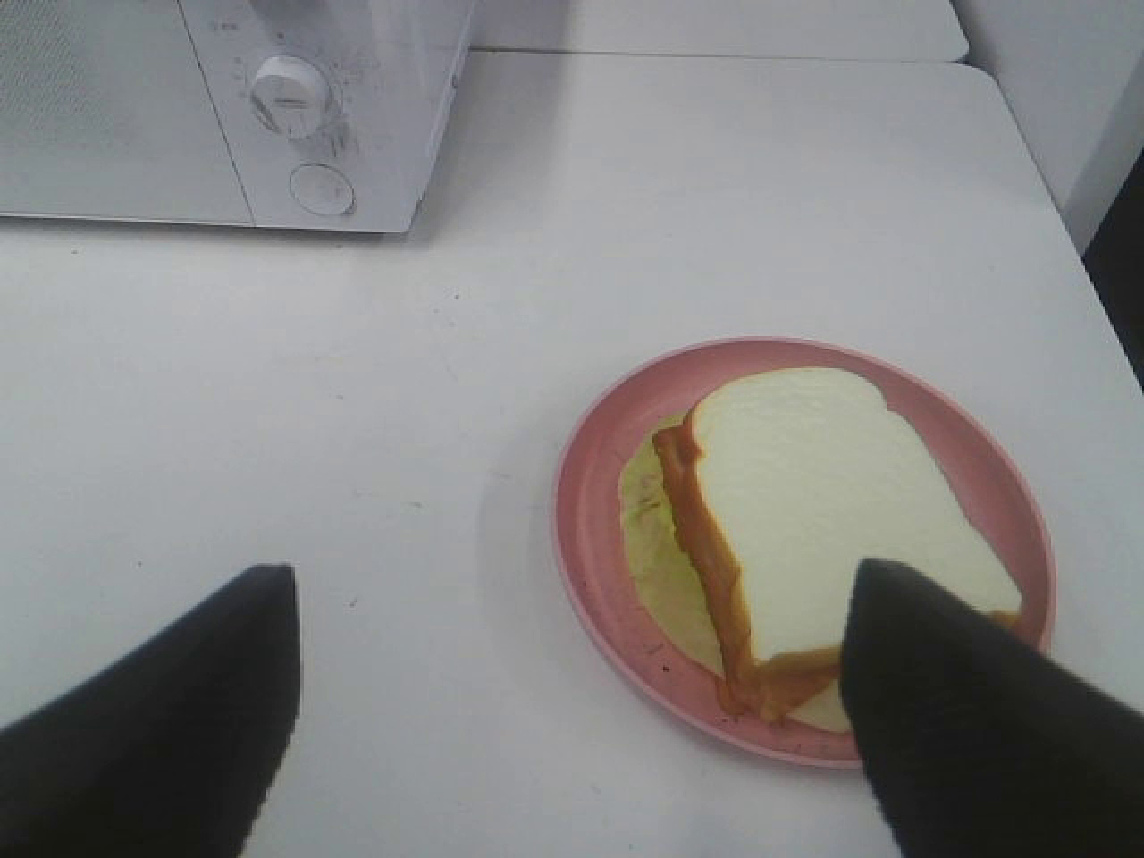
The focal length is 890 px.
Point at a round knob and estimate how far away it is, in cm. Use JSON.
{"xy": [292, 97], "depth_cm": 45.1}
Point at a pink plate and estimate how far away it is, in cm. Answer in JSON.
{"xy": [672, 383], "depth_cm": 44.7}
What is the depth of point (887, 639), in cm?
10.7
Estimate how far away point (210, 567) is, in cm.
40.2
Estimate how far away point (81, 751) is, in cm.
7.3
